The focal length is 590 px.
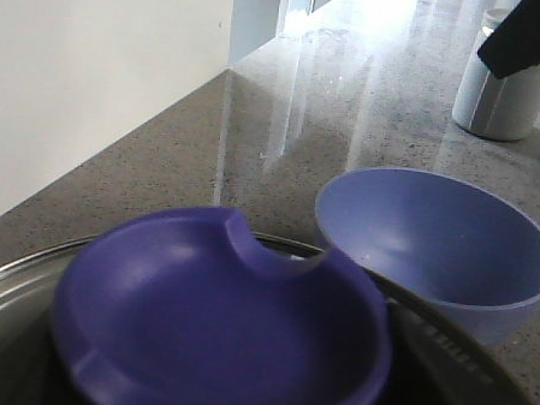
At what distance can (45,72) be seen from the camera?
42.9 centimetres

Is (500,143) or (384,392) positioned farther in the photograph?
(500,143)

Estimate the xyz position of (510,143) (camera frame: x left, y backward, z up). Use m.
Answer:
(-0.259, -0.664, 0.065)

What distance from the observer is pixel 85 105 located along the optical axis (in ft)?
1.607

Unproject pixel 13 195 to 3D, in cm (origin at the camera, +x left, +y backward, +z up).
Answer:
(19.3, -43.7, 0.5)

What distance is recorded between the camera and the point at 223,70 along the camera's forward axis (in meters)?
0.741

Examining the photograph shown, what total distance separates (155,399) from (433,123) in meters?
0.638

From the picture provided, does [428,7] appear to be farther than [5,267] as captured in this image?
Yes

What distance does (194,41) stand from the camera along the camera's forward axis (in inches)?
25.44

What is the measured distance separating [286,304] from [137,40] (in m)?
0.461

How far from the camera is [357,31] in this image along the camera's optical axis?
95.5cm

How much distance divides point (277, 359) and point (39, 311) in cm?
4.4

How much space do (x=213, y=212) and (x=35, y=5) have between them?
0.332 metres

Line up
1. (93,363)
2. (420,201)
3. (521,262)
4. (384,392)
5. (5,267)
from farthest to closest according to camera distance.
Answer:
(420,201) > (521,262) > (5,267) > (384,392) > (93,363)

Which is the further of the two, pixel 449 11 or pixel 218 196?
pixel 449 11

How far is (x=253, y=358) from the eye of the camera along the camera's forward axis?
0.114 m

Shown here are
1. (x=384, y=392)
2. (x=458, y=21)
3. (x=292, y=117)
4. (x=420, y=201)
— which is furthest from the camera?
(x=458, y=21)

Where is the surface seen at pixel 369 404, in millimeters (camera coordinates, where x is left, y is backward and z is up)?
(-16, -99, -32)

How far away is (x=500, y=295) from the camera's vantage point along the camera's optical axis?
40.6 cm

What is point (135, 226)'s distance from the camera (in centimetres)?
12.6

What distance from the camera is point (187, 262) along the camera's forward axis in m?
0.128

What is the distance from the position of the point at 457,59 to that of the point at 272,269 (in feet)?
2.763

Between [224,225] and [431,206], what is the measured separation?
33.9 cm
